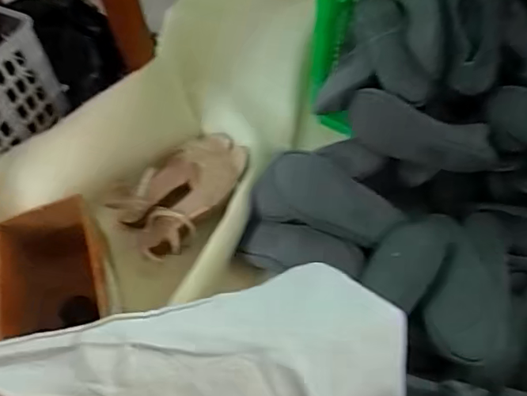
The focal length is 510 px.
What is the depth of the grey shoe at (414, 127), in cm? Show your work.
Opposite edges: (348, 111), (498, 160)
Actual size across the line of sight ~ 25.4 cm
Apparent size = sqrt((498 - 348)**2 + (160 - 111)**2) = 158 px
Distance = focal length * actual size / apparent size = 510 * 25.4 / 158 = 82.0 cm
